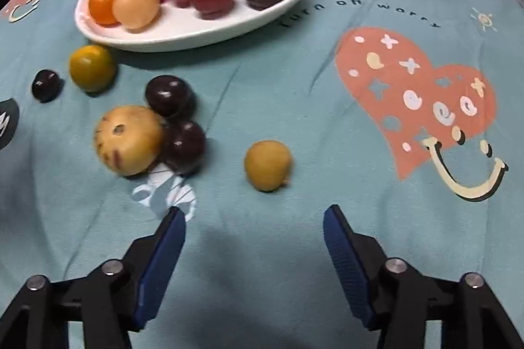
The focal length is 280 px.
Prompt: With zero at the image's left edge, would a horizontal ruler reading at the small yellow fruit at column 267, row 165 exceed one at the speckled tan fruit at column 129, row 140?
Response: Yes.

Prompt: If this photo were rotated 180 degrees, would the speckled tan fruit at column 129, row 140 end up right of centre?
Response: Yes.

